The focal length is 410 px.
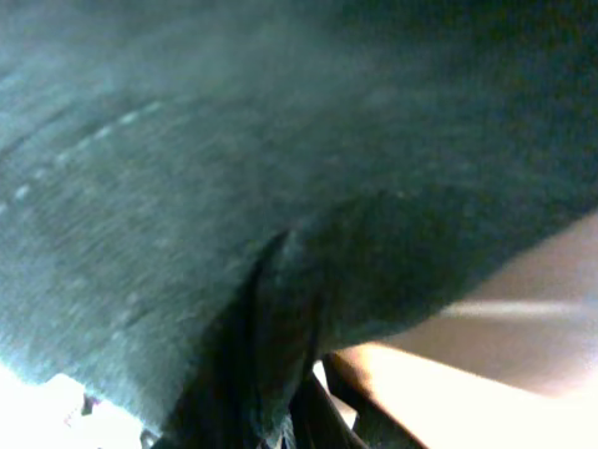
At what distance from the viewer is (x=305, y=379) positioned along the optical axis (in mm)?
75

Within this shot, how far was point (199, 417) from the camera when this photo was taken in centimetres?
6.1

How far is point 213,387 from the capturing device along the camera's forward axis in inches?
2.79

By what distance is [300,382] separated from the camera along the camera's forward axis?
7.4 centimetres

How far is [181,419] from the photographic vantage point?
6.0 centimetres

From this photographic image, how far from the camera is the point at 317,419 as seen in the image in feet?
0.202

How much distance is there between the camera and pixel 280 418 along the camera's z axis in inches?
2.89
